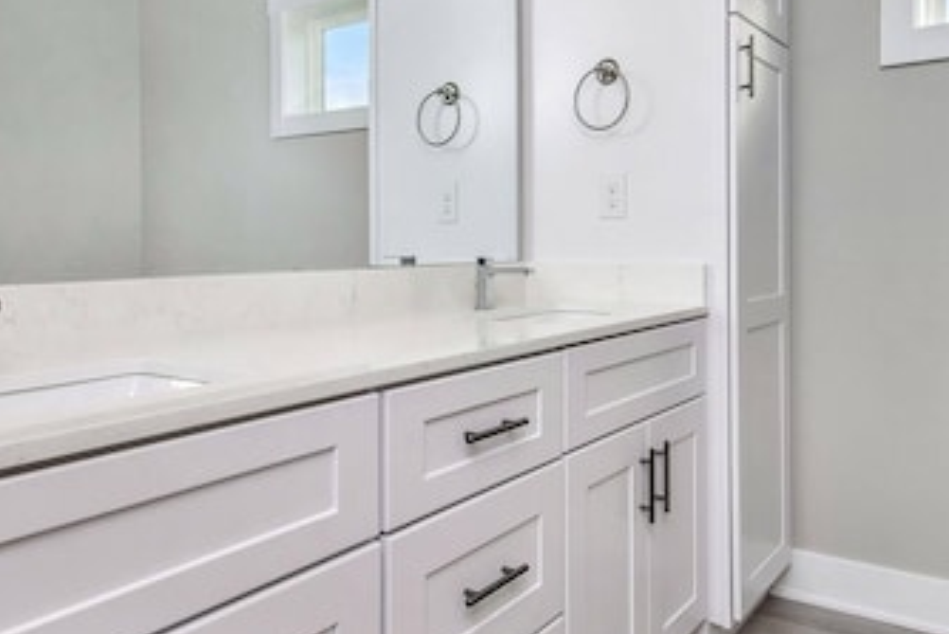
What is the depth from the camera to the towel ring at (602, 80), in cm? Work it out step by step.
Opposite edges: (601, 58), (601, 133)
True size parallel to the image plane ≈ 20.1 cm
Size in the image = 133 − 58 = 75 px
Focal length ≈ 800 px
Depth = focal length × true size / size in the image = 800 × 20.1 / 75 = 214.4 cm
